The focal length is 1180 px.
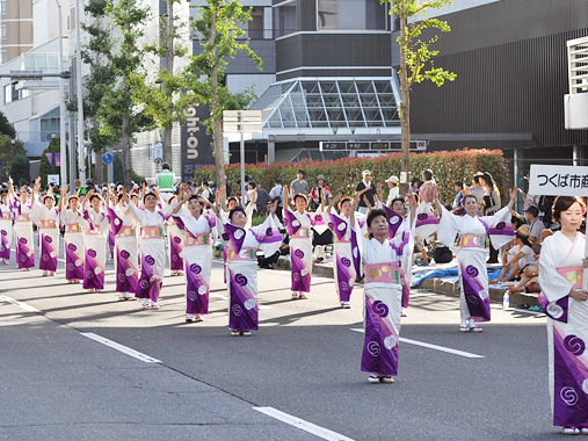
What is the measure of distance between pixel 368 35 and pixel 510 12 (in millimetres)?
15125

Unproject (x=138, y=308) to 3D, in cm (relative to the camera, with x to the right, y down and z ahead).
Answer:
(-228, 129, 1741)

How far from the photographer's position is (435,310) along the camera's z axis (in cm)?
1696

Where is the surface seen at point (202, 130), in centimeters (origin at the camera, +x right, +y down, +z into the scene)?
(-442, -433, 5716)

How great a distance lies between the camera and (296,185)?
31.3 m

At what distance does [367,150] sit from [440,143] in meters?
5.07

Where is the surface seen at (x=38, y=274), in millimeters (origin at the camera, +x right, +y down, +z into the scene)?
(-5196, 1098, 24186)

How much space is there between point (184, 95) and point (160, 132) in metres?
23.7

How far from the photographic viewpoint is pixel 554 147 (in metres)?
38.9

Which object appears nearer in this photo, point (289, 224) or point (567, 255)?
point (567, 255)

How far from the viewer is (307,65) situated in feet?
180

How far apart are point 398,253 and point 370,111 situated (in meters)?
40.0

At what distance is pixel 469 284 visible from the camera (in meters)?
14.3

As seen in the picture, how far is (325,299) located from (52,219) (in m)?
7.83

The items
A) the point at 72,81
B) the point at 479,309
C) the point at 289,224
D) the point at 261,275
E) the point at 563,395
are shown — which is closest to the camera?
the point at 563,395

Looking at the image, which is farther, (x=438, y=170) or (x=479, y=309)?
(x=438, y=170)

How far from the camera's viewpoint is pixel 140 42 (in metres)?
70.1

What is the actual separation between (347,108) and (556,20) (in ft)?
46.3

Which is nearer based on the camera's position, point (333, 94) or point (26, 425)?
point (26, 425)

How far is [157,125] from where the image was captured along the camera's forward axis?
47.4 metres

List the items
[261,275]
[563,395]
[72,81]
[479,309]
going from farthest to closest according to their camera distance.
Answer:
[72,81] → [261,275] → [479,309] → [563,395]

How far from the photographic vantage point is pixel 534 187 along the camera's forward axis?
8523mm

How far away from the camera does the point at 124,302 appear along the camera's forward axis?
60.4ft
